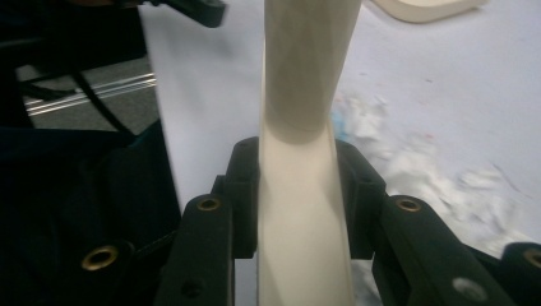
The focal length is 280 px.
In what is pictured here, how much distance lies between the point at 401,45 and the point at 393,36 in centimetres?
1.5

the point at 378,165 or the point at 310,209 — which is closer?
the point at 310,209

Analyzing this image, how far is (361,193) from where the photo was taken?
0.258 feet

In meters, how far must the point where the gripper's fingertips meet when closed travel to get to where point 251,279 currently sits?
0.075

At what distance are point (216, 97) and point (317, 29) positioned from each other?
170 mm

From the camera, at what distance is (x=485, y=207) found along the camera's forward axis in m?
0.172

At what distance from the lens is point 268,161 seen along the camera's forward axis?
95mm

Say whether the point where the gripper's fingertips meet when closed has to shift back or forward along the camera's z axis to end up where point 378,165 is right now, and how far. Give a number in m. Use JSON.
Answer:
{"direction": "forward", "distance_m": 0.078}

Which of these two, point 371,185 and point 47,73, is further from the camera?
point 47,73

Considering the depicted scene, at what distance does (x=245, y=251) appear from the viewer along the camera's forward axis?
0.268 feet

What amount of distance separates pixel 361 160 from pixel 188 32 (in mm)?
253

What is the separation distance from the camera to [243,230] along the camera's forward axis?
8.1 cm

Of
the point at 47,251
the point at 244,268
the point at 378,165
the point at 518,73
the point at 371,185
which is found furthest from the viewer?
the point at 518,73

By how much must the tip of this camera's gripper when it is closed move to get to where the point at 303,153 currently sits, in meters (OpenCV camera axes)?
(0.003, -0.008, -0.016)

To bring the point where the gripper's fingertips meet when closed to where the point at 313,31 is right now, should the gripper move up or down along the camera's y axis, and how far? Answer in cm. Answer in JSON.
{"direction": "up", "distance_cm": 4.0}

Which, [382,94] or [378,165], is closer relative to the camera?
[378,165]

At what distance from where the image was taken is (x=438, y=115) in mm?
214

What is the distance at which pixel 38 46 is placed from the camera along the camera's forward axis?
10.41 inches

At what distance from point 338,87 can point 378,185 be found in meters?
0.171

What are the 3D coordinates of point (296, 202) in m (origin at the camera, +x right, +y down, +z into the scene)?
(0.008, 0.015, 0.086)

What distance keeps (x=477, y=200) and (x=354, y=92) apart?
0.381 feet

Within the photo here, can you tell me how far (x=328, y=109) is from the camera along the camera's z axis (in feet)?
0.317

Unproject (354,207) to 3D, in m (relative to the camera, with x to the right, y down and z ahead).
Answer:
(0.025, 0.015, 0.080)

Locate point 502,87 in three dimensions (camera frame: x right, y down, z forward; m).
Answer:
(0.195, -0.056, 0.230)

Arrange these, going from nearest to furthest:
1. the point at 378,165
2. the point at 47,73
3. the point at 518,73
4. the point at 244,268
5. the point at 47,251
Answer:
the point at 244,268
the point at 378,165
the point at 47,251
the point at 518,73
the point at 47,73

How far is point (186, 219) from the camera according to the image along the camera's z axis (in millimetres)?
67

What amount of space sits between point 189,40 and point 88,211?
18.5cm
